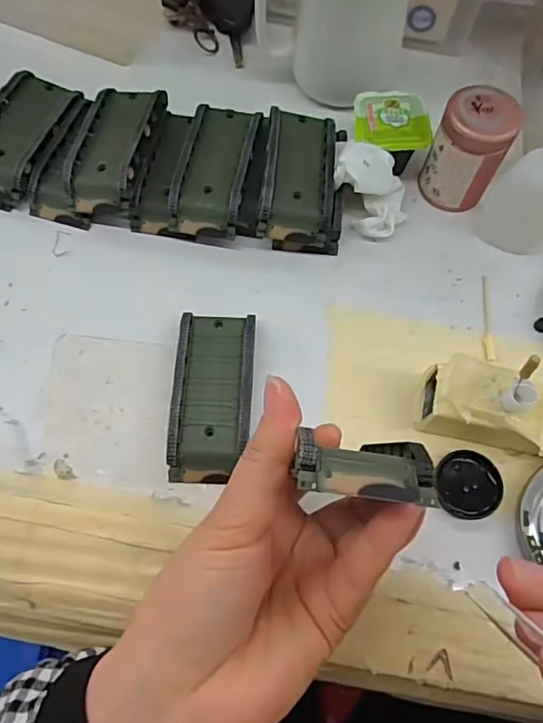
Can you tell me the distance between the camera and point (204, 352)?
306 mm

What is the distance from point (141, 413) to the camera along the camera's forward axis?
0.997 ft

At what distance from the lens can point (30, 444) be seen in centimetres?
29.5

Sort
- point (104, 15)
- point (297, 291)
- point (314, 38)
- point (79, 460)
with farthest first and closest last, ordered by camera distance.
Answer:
point (104, 15), point (314, 38), point (297, 291), point (79, 460)

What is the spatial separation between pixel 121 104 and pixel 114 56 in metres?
0.08

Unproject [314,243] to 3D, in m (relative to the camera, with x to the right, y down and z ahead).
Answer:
(0.027, -0.075, 0.332)

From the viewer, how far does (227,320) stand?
0.32 metres

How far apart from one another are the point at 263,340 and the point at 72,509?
141 millimetres

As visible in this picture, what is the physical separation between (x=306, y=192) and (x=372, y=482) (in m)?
0.22

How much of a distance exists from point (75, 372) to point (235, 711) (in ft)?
0.67

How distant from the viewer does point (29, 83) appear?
0.38 meters

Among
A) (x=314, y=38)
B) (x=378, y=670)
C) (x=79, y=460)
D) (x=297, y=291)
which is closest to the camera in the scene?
(x=378, y=670)

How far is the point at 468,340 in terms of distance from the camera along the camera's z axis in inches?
12.70

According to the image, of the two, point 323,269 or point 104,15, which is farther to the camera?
point 104,15

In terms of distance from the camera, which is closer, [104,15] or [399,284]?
[399,284]

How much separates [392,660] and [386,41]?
38.7 centimetres

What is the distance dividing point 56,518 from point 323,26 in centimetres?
35.6

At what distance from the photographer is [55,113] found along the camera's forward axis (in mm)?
363

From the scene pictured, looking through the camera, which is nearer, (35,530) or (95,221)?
(35,530)

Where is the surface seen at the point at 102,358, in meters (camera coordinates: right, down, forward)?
(-0.101, -0.002, 0.315)

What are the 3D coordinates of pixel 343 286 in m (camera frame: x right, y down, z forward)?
(0.046, -0.048, 0.337)

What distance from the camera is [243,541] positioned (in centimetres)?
18.2

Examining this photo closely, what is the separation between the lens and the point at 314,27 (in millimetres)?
364
